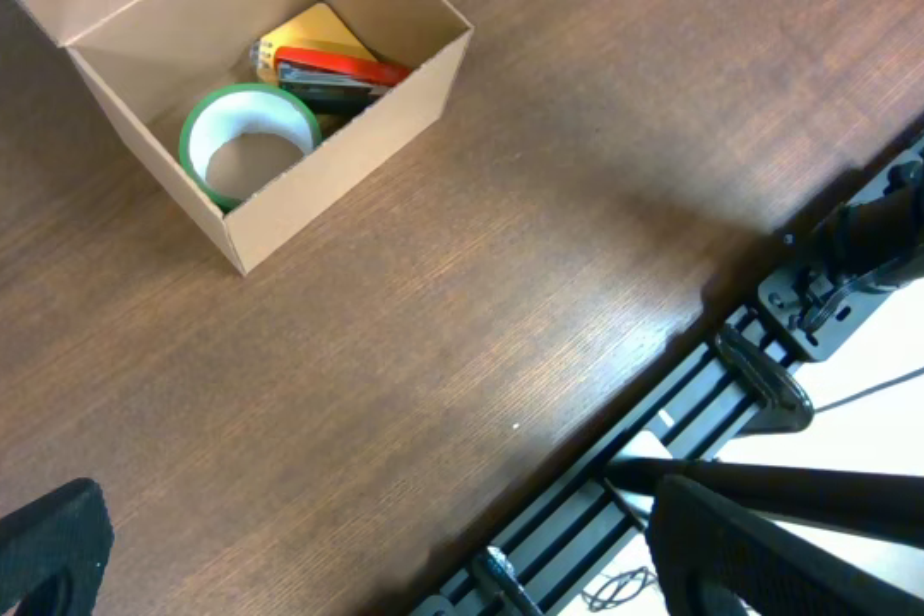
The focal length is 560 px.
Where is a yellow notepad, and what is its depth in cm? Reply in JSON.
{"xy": [313, 31], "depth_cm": 41.2}
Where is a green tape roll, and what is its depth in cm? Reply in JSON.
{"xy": [250, 108], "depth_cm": 37.3}
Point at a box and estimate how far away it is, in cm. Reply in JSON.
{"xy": [158, 50], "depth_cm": 34.8}
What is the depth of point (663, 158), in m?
0.443
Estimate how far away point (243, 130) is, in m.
0.393
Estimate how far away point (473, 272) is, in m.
0.402
